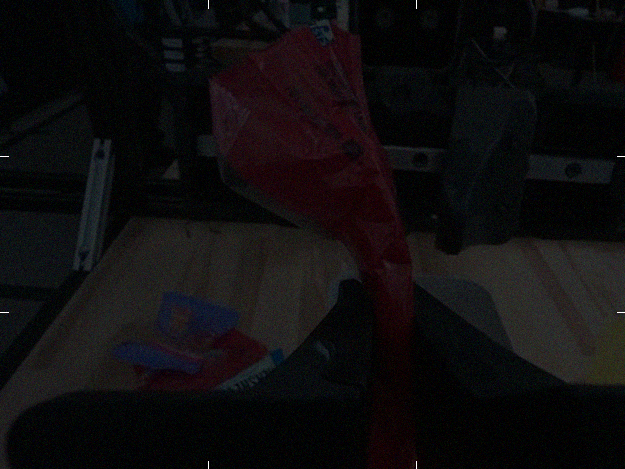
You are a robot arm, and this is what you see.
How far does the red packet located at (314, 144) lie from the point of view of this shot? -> 7.7 centimetres
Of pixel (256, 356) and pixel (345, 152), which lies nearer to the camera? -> pixel (345, 152)
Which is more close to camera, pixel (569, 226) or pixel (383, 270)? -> pixel (383, 270)
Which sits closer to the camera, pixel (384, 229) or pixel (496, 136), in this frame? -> pixel (384, 229)
